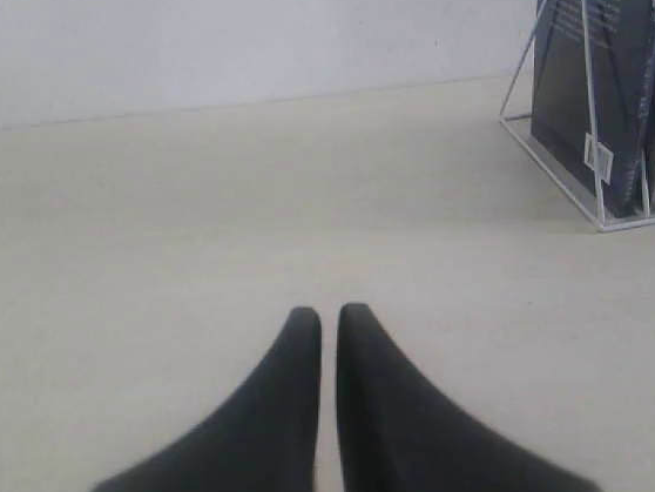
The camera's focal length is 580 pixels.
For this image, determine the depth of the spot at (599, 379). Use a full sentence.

The depth of the spot at (599, 379) is 32.3cm.

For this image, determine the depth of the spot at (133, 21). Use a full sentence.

The depth of the spot at (133, 21) is 61.4cm.

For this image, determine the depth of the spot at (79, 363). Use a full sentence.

The depth of the spot at (79, 363) is 37.3cm.

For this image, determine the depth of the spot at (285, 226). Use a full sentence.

The depth of the spot at (285, 226) is 46.9cm.

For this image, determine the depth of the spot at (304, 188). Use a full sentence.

The depth of the spot at (304, 188) is 51.3cm.

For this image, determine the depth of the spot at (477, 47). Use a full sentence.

The depth of the spot at (477, 47) is 64.2cm.

